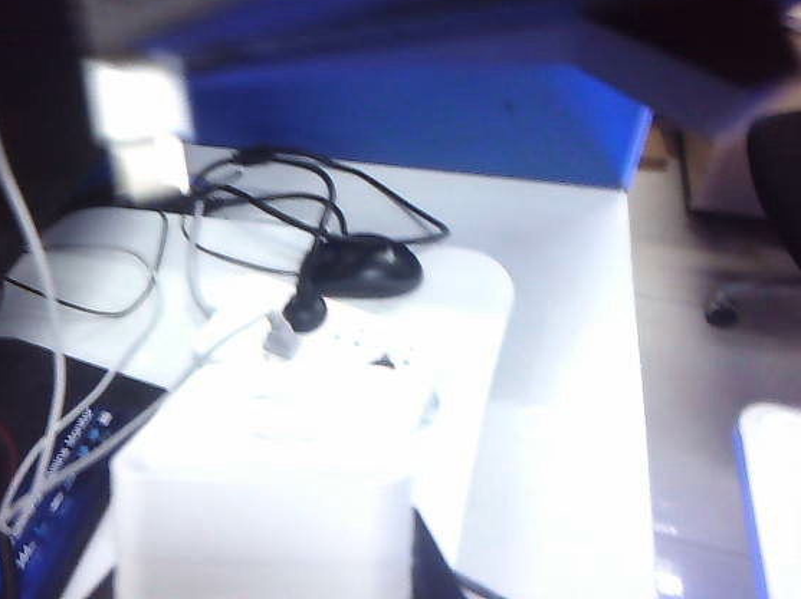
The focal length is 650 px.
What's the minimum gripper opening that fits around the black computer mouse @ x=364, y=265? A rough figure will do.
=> Something like 6 centimeters.
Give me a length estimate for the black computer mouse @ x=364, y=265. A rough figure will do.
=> It's 10 centimeters long.
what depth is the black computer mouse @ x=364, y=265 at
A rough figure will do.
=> The depth is 57 centimeters.
